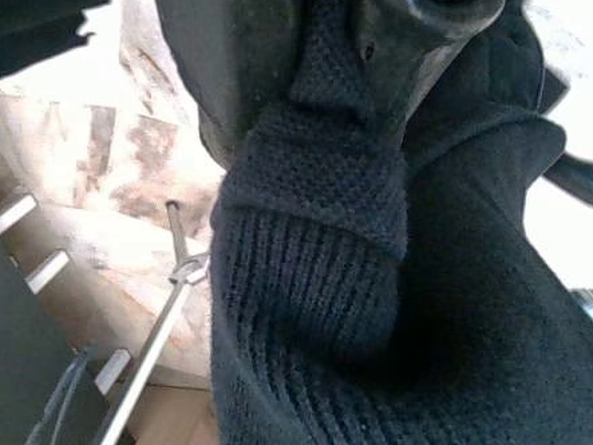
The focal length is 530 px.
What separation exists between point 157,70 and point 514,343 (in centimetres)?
108.2

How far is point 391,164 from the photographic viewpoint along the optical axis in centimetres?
6.1

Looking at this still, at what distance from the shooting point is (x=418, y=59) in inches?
2.44

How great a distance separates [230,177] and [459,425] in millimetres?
38

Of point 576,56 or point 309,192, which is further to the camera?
point 576,56

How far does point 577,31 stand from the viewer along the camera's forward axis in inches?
32.27

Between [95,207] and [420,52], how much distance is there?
138.2cm

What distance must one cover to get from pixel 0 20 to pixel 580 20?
0.826 meters

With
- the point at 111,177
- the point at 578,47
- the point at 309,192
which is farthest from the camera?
the point at 111,177

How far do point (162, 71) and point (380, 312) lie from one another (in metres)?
1.078

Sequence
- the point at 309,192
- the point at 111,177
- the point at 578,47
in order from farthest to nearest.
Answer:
1. the point at 111,177
2. the point at 578,47
3. the point at 309,192

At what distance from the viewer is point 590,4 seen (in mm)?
794

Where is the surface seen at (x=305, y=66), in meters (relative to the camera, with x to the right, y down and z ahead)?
(0.001, -0.018, 0.061)

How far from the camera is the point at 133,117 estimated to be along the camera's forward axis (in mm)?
1140

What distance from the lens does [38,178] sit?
4.414ft

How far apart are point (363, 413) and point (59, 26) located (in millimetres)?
923

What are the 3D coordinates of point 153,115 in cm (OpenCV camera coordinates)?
(-30.8, -22.6, 112.4)

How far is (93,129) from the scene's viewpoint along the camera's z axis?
1.196 m

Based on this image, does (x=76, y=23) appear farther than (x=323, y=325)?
Yes

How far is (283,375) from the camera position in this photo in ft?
0.201

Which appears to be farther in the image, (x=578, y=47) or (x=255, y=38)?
(x=578, y=47)

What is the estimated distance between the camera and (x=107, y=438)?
80.6 cm

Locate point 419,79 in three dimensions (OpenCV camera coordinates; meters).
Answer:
(0.015, -0.017, 0.065)
